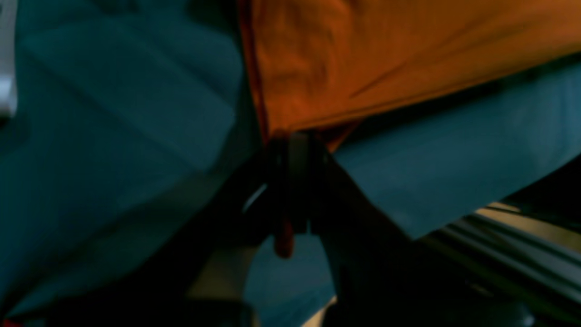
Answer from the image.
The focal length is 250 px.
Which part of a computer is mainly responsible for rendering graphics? The graphics processing unit, or GPU, is mainly responsible for rendering graphics.
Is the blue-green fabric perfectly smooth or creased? Creased
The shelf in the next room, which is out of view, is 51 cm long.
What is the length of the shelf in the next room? The shelf in the next room is 51 cm long.
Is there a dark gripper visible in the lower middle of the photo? Yes, a dark gripper is visible there.
If I'm looking through this camera, how far away is the spot at (97, 152), in cm? ~11.3 centimeters
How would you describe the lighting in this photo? The lighting is dim, leaving much of the scene in shadow.
